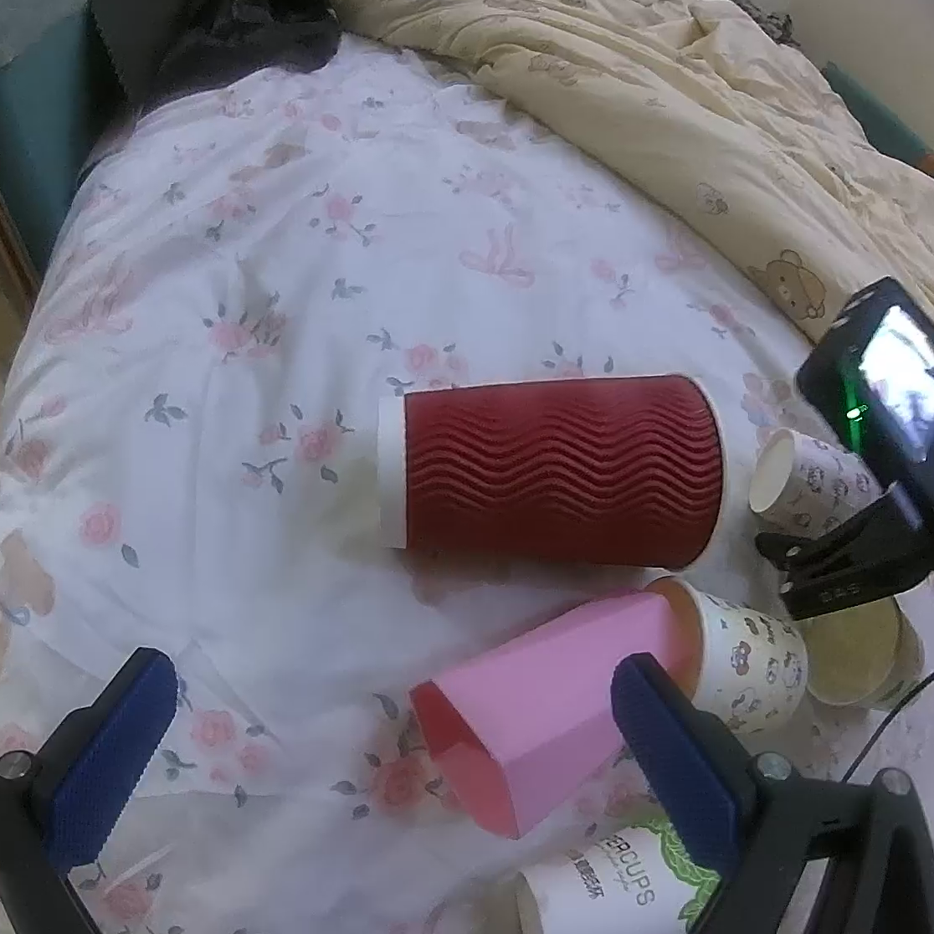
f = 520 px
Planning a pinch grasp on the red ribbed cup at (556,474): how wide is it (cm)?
approx. 6.8 cm
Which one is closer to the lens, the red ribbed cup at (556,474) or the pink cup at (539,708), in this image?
the pink cup
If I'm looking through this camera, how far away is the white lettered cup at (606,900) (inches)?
approx. 4.8 in
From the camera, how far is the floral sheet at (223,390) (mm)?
approx. 238 mm
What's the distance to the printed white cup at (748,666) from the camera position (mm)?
approx. 150 mm
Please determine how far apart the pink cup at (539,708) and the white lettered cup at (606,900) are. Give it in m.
approx. 0.078 m
